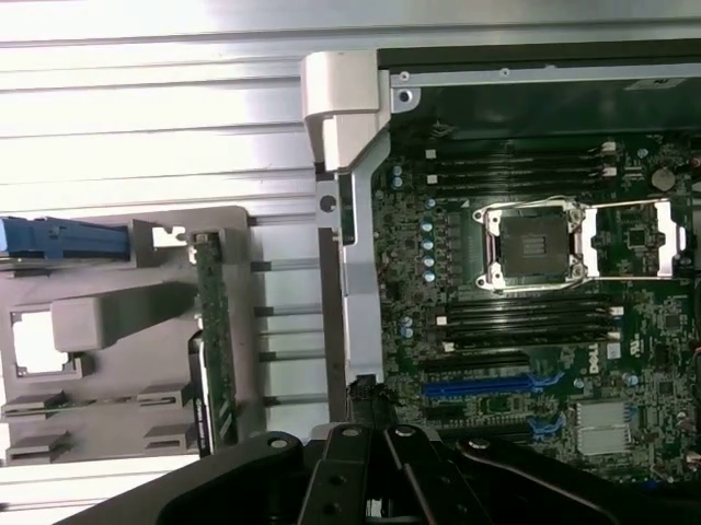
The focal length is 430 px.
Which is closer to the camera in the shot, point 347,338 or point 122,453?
point 347,338

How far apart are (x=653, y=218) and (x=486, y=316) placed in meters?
0.149

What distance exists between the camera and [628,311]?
36.9cm

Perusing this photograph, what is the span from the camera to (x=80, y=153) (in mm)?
371

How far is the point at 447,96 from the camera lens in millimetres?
225

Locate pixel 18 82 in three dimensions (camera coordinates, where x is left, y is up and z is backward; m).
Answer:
(0.286, 0.160, -0.368)

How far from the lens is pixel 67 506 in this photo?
1.245 ft

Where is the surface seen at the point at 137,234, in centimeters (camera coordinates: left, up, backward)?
(16.5, 2.6, -33.3)

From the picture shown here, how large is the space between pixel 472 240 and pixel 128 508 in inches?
12.86

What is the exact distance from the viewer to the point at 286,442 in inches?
4.00

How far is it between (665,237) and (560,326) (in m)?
0.103

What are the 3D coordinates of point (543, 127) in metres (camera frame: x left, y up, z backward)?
(-0.152, 0.110, -0.335)

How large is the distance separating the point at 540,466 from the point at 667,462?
15.47 inches

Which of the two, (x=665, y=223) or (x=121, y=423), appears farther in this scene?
(x=121, y=423)

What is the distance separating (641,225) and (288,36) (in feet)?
1.131

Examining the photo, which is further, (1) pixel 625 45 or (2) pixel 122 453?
(2) pixel 122 453

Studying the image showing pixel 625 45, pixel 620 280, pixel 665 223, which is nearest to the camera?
pixel 625 45

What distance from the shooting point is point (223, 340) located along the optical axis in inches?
12.99

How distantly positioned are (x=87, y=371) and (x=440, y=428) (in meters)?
0.304

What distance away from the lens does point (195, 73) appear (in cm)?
37.0

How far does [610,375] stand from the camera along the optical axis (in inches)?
14.57

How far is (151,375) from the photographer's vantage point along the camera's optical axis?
372 mm

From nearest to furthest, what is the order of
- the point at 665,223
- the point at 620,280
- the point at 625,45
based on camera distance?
the point at 625,45 → the point at 665,223 → the point at 620,280
